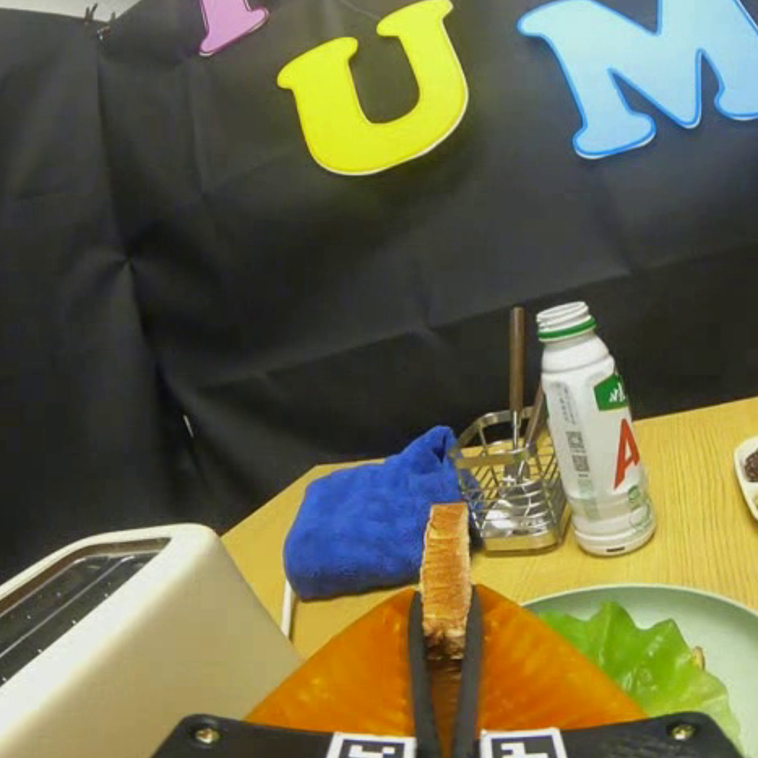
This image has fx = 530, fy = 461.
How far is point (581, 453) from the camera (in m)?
0.354
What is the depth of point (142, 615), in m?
0.135
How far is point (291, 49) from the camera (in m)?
0.691
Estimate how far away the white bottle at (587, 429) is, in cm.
36.4
